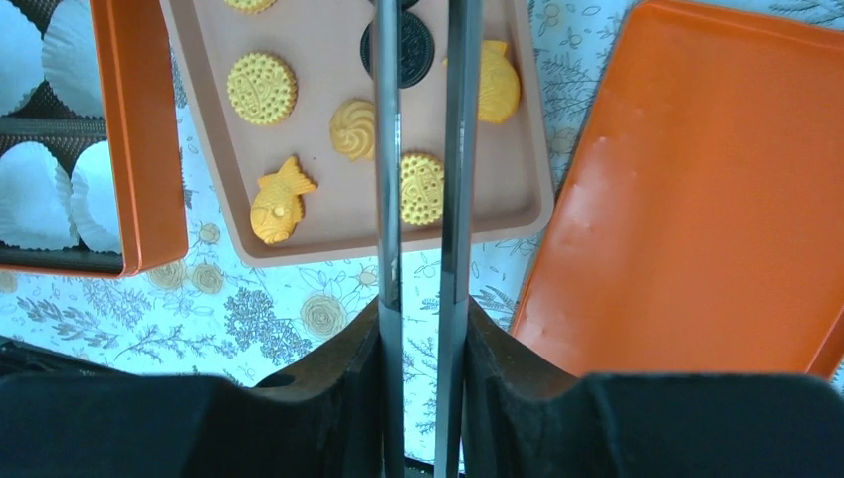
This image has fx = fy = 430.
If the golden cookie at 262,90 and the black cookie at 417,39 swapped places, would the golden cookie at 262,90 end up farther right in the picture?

yes

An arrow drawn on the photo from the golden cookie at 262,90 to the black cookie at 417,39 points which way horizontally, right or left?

right

